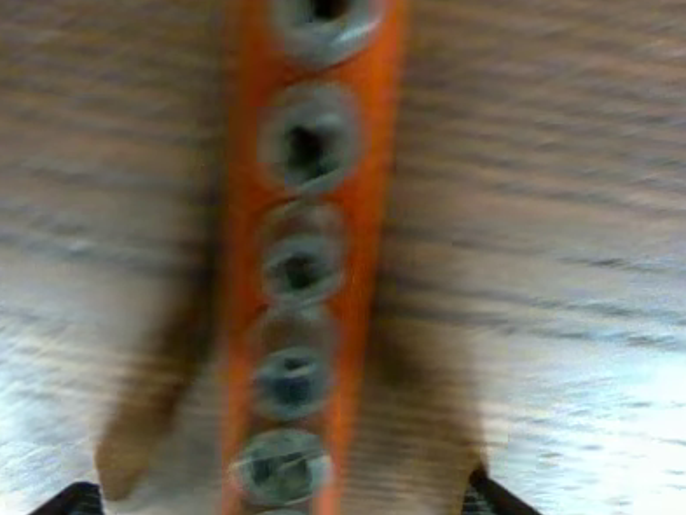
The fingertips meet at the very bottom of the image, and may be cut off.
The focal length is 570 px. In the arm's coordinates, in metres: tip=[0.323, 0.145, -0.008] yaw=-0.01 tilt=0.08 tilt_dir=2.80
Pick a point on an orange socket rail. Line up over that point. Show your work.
Orange socket rail: at (295, 309)
Where the gripper would land: (281, 501)
Gap right in the image ≈ 0.003 m
Gap up in the image ≈ 0.044 m
Image right, in the arm's axes = (cos(yaw), sin(yaw)) = (cos(-0.01), sin(-0.01)) = (1.000, -0.010)
Image up, in the arm's axes = (-sin(yaw), cos(yaw)) = (0.010, 1.000)
Move = gap right × image right + gap up × image up = 0.003 × (1.000, -0.010) + 0.044 × (0.010, 1.000) = (0.003, 0.044) m
New position = tip + move = (0.323, 0.145) + (0.003, 0.044) = (0.326, 0.189) m
Distance to move = √(0.003² + 0.044²) = 0.044 m
Lined up before moving (within 0.02 m)? 0.044 ≥ 0.02, so no
